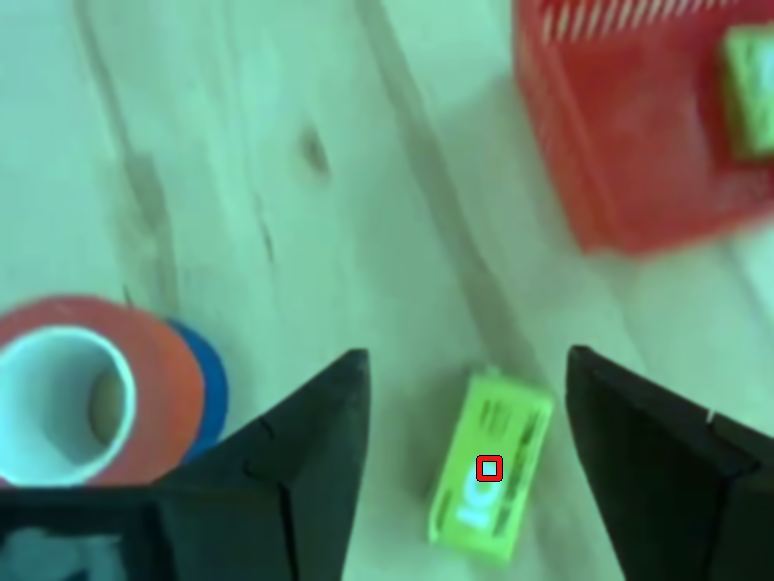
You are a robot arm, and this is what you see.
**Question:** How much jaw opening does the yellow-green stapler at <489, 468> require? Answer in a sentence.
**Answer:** From the image, the width of the yellow-green stapler at <489, 468> is estimated at 2.9 centimetres.

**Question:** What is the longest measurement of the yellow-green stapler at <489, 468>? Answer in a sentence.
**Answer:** Measured end to end, the yellow-green stapler at <489, 468> is approximately 5.8 centimetres.

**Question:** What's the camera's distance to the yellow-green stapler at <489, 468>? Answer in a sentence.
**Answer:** Measured from the camera, the yellow-green stapler at <489, 468> is 17.2 centimetres away.

